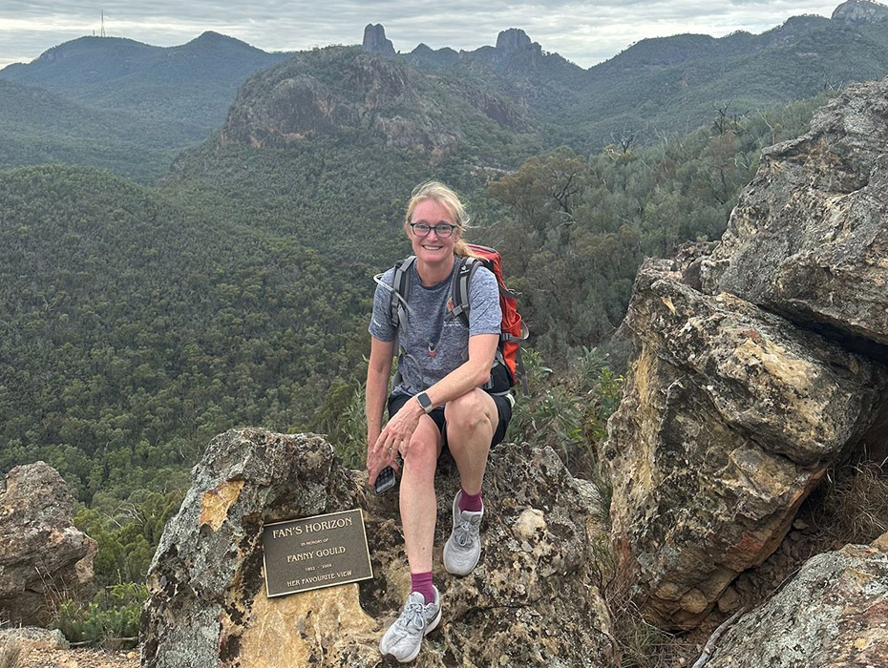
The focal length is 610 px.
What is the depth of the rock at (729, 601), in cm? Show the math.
Edge pixels: (737, 592), (719, 611)
Physical span: about 15.5 cm
Apparent span = sqrt((737 - 719)^2 + (611 - 592)^2) = 26 px
Depth = focal length * physical span / apparent span = 610 * 15.5 / 26 = 363.7 cm
